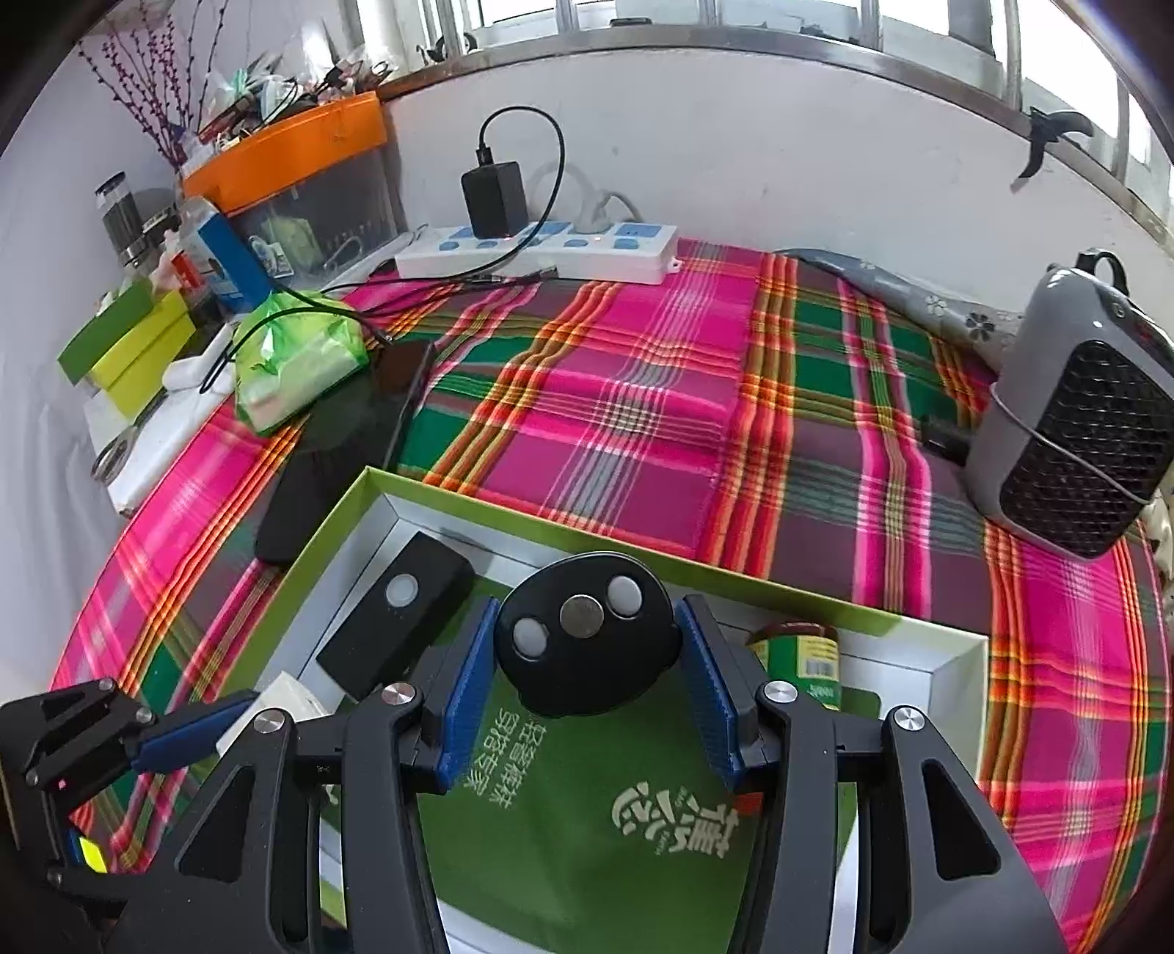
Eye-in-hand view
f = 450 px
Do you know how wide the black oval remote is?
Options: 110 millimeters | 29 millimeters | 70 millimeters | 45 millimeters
45 millimeters
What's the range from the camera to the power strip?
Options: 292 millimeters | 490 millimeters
292 millimeters
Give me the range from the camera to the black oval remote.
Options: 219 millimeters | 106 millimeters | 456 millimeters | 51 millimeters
106 millimeters
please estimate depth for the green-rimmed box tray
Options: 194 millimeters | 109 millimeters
109 millimeters
